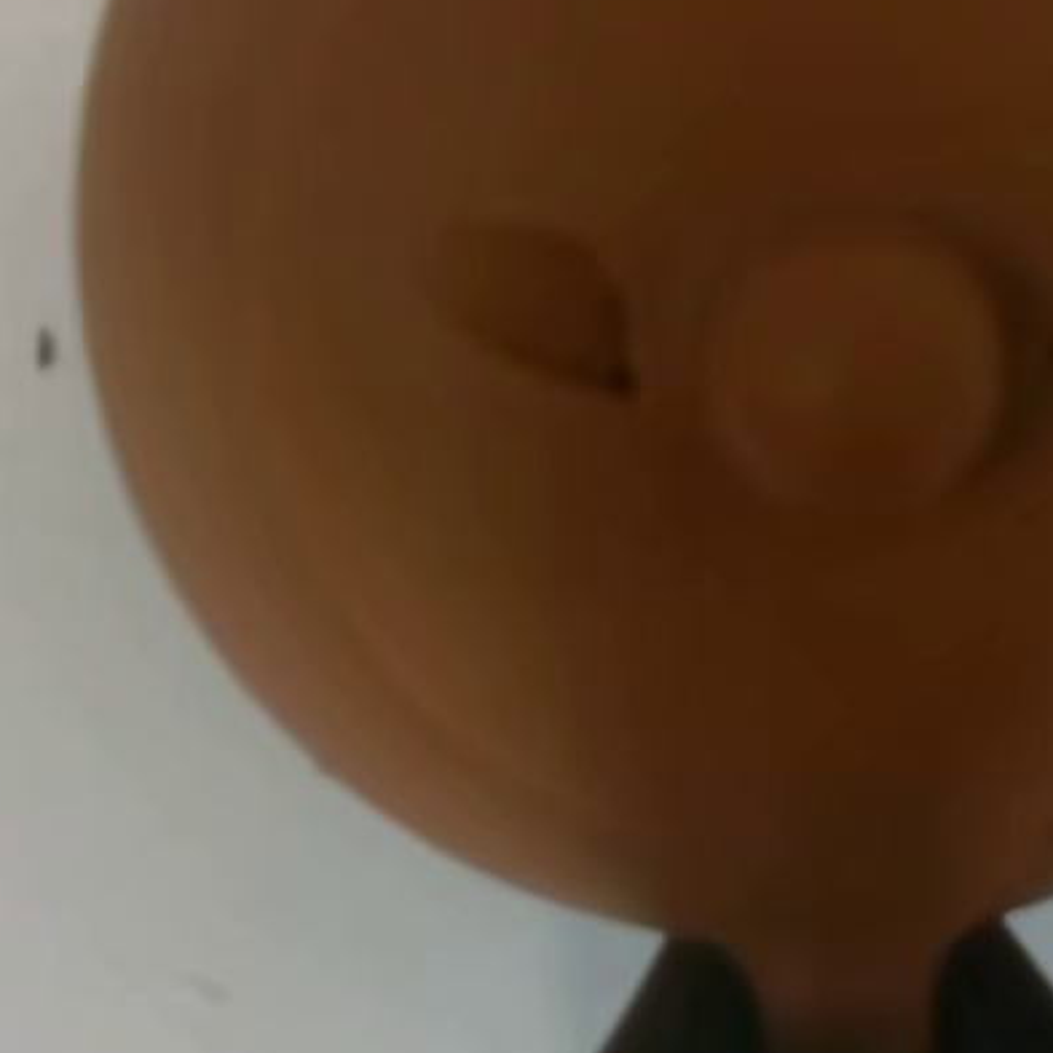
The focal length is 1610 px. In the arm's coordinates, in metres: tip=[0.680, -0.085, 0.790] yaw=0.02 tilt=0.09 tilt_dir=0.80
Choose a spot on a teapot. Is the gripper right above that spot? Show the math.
Teapot: pixel (797, 397)
Spot straight below the gripper: (826, 982)
Gap right in the image ~ 0.001 m
Gap up in the image ~ 0.038 m
Image right, in the arm's axes = (cos(yaw), sin(yaw)) = (cos(0.02), sin(0.02)) = (1.000, 0.020)
Image up, in the arm's axes = (-sin(yaw), cos(yaw)) = (-0.020, 1.000)
Move = gap right * image right + gap up * image up = 0.001 * (1.000, 0.020) + 0.038 * (-0.020, 1.000) = (0.000, 0.038) m
Goal = tip + move = (0.680, -0.085) + (0.000, 0.038) = (0.680, -0.047) m
Length of the move = sqrt(0.000**2 + 0.038**2) = 0.038 m
Lined up (within 0.02 m)? 0.038 >= 0.02, so no
